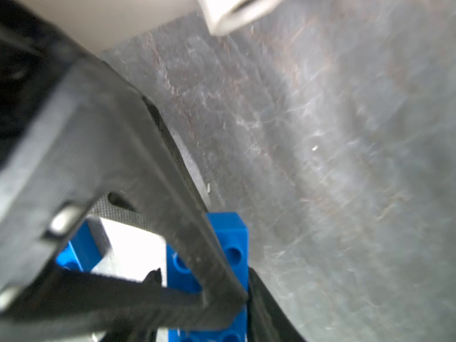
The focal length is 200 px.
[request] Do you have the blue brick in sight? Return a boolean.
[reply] True
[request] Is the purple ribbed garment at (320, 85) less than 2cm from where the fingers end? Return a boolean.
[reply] This image doesn't seem to have a purple ribbed garment in it.
